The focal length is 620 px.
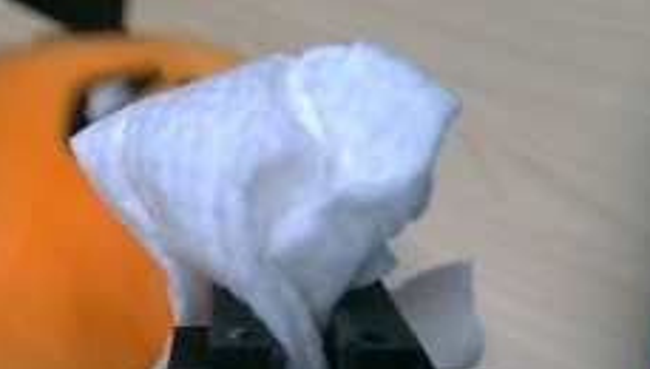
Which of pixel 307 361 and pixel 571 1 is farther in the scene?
pixel 571 1

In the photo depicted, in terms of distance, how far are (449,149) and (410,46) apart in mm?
71

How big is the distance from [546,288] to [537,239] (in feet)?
0.064

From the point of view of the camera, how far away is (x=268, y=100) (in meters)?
0.089

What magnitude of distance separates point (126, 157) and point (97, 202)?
0.017 m

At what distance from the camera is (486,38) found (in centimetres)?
29.6

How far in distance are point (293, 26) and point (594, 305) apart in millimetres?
198

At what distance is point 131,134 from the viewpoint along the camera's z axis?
0.092 metres

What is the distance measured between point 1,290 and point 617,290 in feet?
0.561

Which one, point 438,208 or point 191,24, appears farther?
point 191,24

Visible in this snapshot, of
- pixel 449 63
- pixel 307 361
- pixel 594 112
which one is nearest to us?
pixel 307 361

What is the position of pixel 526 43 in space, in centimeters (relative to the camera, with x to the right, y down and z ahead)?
(8.4, -5.9, 29.0)

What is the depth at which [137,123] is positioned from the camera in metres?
0.093

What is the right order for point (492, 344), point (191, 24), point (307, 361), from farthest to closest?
1. point (191, 24)
2. point (492, 344)
3. point (307, 361)

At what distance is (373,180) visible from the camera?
8.7cm

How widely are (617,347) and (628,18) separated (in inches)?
6.59

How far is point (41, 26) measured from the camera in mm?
363

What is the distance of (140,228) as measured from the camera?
9.4cm

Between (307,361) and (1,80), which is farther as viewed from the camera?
(1,80)

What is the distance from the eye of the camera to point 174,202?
0.085 m

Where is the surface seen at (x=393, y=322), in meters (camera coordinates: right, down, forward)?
(0.009, 0.018, 0.083)

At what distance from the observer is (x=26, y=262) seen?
0.116 m

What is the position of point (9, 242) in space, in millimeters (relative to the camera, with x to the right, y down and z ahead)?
(-64, 11, 116)
